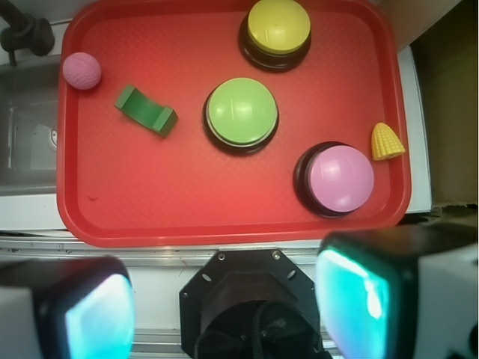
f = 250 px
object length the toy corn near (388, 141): 0.042 meters.
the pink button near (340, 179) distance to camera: 0.249 meters.
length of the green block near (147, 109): 0.064 meters.
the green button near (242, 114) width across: 0.077 meters.
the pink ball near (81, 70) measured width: 0.041 meters.
